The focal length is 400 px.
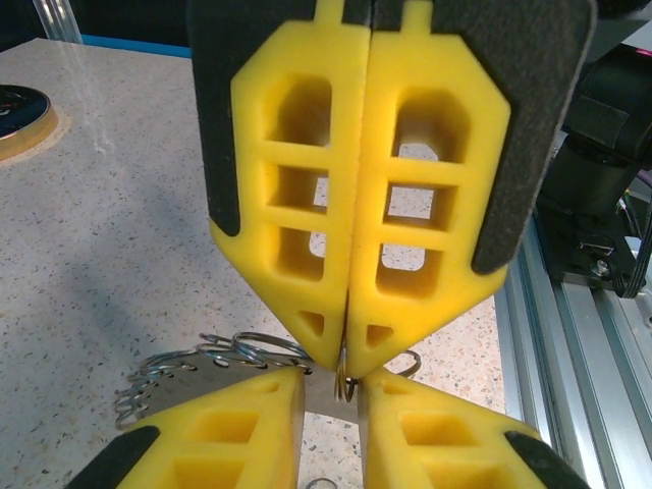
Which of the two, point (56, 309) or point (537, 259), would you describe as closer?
point (56, 309)

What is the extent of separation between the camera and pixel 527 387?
246 mm

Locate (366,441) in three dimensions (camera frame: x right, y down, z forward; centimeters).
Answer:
(0.8, 3.8, 7.6)

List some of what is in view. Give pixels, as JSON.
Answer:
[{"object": "flat dark grey keyring", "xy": [208, 385]}]

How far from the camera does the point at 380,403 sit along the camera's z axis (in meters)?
0.07

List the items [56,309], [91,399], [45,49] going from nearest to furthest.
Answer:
[91,399] → [56,309] → [45,49]

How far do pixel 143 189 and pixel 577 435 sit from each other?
381mm

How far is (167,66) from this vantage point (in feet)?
1.92

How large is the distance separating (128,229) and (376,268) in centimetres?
31.4

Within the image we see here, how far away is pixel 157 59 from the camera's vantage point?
1.992ft

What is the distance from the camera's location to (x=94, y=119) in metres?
0.46

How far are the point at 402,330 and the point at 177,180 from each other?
355 mm

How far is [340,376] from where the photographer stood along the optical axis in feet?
0.28

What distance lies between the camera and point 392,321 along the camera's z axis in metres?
0.07

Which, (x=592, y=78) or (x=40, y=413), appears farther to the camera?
(x=592, y=78)

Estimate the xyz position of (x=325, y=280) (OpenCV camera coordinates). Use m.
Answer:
(0.000, 0.006, 0.069)

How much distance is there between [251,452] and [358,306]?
0.094 feet

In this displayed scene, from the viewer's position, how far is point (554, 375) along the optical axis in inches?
9.96
